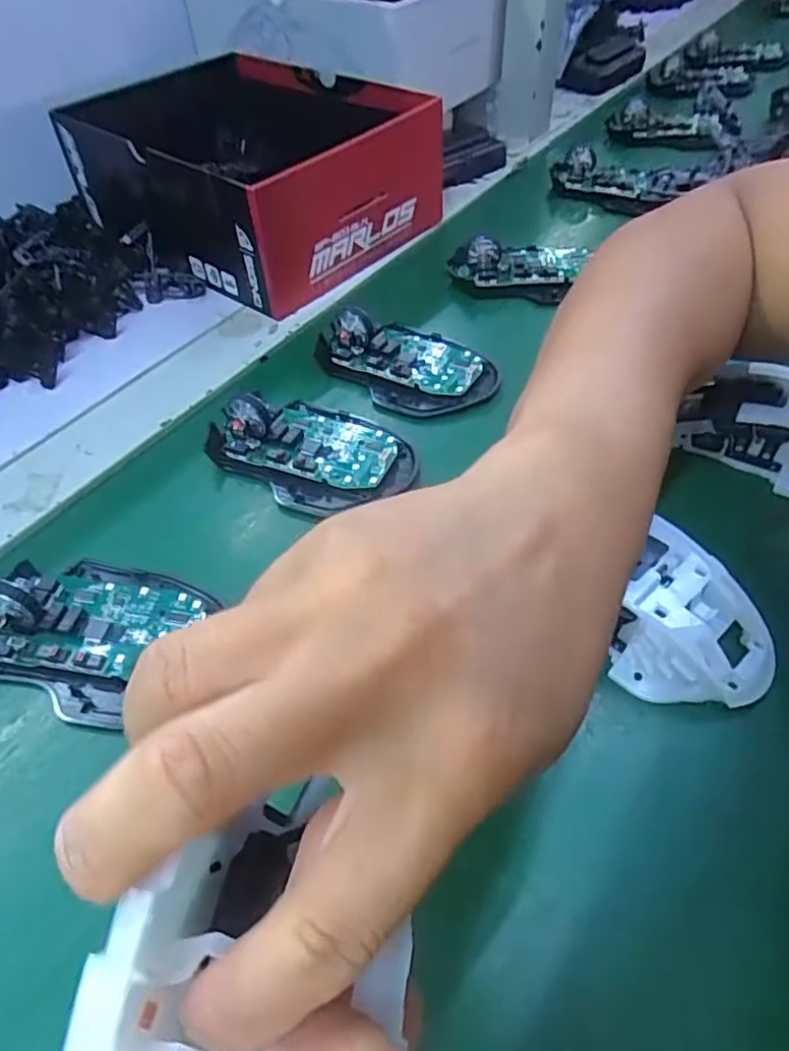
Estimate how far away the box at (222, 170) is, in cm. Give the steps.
Opposite edges: (55, 134), (443, 134)
Real size ≈ 31.2 cm
Size in the image = 443 - 55 = 388 px
Focal length ≈ 650 px
Distance = focal length * real size / size in the image = 650 * 31.2 / 388 = 52.3 cm
